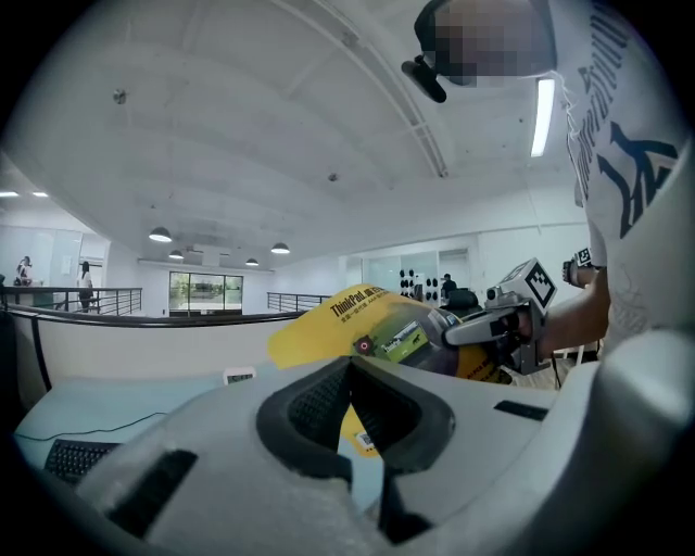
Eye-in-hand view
[request] Q: distance between the spot at pixel x=445, y=136 and the spot at pixel x=376, y=379 (feet)? Answer in a sentence.
[reply] The Euclidean distance from the spot at pixel x=445, y=136 to the spot at pixel x=376, y=379 measures 10.1 feet.
[request] Distance of the spot at pixel x=402, y=227 from the lens (feet)? Answer in a sentence.
[reply] The distance between the lens and the spot at pixel x=402, y=227 is 10.9 feet.
[request] depth of the spot at pixel x=434, y=258
[feet] Answer in a sentence.
[reply] Seen from the camera, the spot at pixel x=434, y=258 lies at a depth of 15.0 feet.
[request] Give me the range from the camera to the spot at pixel x=400, y=325. [feet] Answer in a sentence.
[reply] From the viewpoint of this photo, the spot at pixel x=400, y=325 is 0.7 feet away.
[request] Distance between the spot at pixel x=455, y=294 and the spot at pixel x=434, y=258 please
[feet] Answer in a sentence.
[reply] distance from the spot at pixel x=455, y=294 to the spot at pixel x=434, y=258 is roughly 11.9 feet
[request] Depth ordering question: the spot at pixel x=376, y=379 in front of the spot at pixel x=445, y=136 relative to the camera? Answer yes or no.
[reply] Yes.
[request] Is it more than 14 feet from the camera to the spot at pixel x=268, y=263? Answer yes or no.
[reply] Yes.
